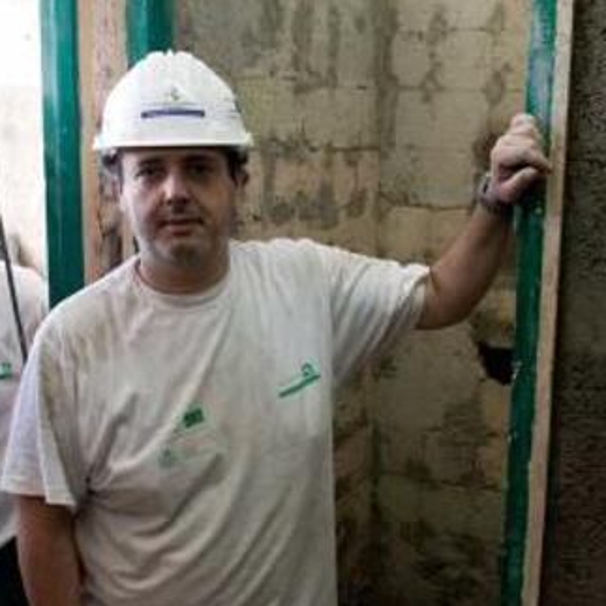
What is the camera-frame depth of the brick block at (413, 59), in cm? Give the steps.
Opposite edges: (410, 31), (410, 87)
Actual span across the view ≈ 17.1 cm
Span in pixels = 87 - 31 = 56 px
Focal length ≈ 1060 px
Depth = focal length · actual span / span in pixels = 1060 · 17.1 / 56 = 323.7 cm
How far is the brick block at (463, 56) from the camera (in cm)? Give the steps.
Opposite edges: (463, 29), (463, 90)
Actual span across the view ≈ 18.1 cm
Span in pixels = 90 - 29 = 61 px
Depth = focal length · actual span / span in pixels = 1060 · 18.1 / 61 = 314.5 cm
